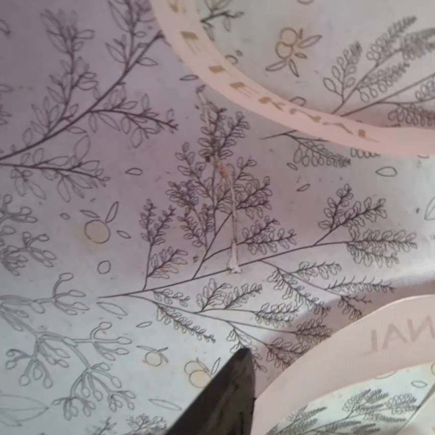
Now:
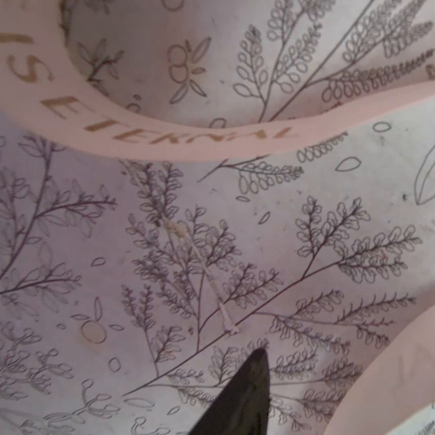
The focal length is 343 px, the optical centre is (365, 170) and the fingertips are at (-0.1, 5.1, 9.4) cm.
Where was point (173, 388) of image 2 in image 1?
[154, 304]
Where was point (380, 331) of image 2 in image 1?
[358, 306]
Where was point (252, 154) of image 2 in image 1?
[317, 135]
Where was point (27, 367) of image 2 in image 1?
[5, 243]
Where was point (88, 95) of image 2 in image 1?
[202, 36]
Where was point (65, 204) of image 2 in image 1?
[126, 111]
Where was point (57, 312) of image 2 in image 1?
[67, 201]
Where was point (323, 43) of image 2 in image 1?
[405, 78]
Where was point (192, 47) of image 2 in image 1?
[303, 36]
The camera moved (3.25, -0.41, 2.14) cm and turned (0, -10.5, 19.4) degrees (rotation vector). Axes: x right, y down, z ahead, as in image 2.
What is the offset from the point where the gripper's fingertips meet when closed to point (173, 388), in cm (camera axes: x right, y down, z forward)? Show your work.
Same point in image 1: (154, 304)
Lens distortion: small
Without the rotation = (154, 304) rotated by (0, 10.5, -19.4) degrees = (282, 342)
Shift in x = 282 - 173 = 109 px
Pixels from centre = 282 - 365 = -83 px
Depth = (focal length * move right - pixels from centre * move ahead) / shift = (343 * 3.25 - (-83) * 2.14) / 109 = (1114.75 - (-177.62)) / 109 = 1292.37 / 109 = 11.9 cm
Right of the camera ~ -6.7 cm
Down from the camera ~ 7.1 cm
From the fingertips = (right, down, depth) - fingertips = (-6.7, 7.1, 11.9) - (-0.1, 5.1, 9.4) = (-6.6, 2.0, 2.5) cm
Between the fingers? no
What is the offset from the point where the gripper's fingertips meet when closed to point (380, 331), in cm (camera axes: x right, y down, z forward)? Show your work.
Same point in image 1: (358, 306)
Lens distortion: small
Without the rotation = (358, 306) rotated by (0, 10.5, -19.4) degrees = (467, 293)
Shift in x = 467 - 380 = 87 px
Pixels from centre = 467 - 365 = 102 px
Depth = (focal length * move right - pixels from centre * move ahead) / shift = (343 * 3.25 - 102 * 2.14) / 87 = (1114.75 - 218.28) / 87 = 896.47 / 87 = 10.3 cm
Right of the camera ~ 0.5 cm
Down from the camera ~ 4.5 cm
From the fingertips = (right, down, depth) - fingertips = (0.5, 4.5, 10.3) - (-0.1, 5.1, 9.4) = (0.6, -0.6, 0.9) cm
Between the fingers? maybe
